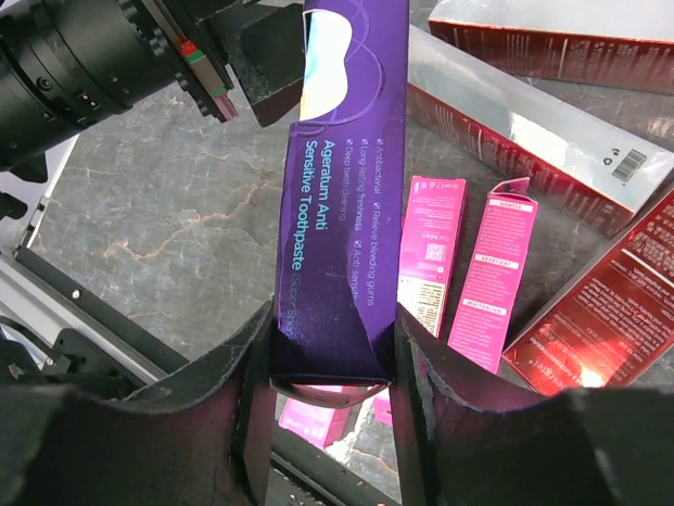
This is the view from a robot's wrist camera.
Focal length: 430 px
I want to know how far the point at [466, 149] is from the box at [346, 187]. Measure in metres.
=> approximately 0.215 metres
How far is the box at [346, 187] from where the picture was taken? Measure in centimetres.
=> approximately 13.3 centimetres
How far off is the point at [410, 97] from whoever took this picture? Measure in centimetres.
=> approximately 31.2 centimetres
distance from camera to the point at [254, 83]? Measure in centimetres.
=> approximately 20.9 centimetres
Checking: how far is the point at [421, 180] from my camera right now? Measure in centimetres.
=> approximately 30.5 centimetres
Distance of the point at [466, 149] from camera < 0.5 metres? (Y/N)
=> Y
